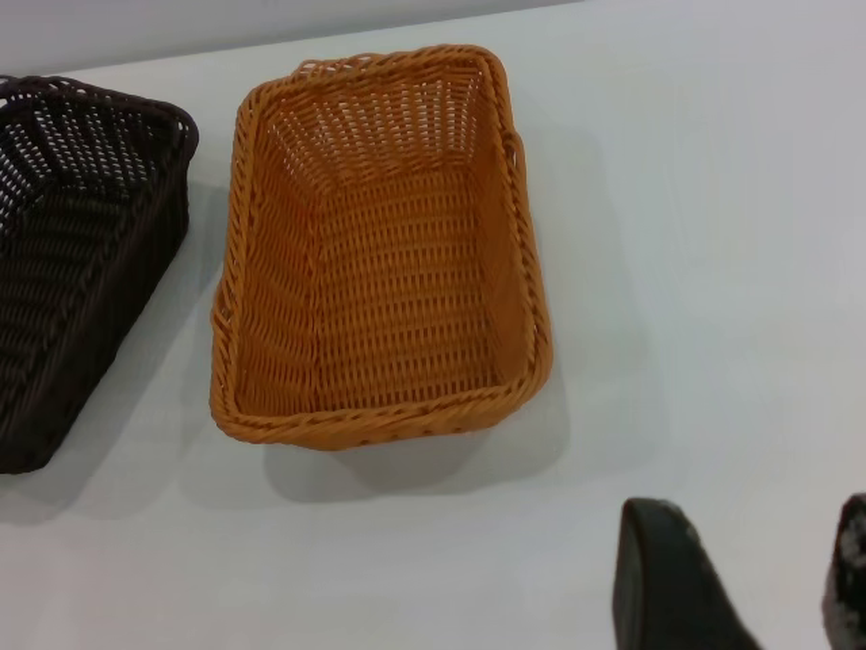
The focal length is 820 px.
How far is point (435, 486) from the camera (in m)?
0.501
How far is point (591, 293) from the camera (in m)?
0.554
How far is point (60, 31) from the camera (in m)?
0.741
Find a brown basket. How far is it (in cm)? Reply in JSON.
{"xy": [380, 257], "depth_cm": 58.8}
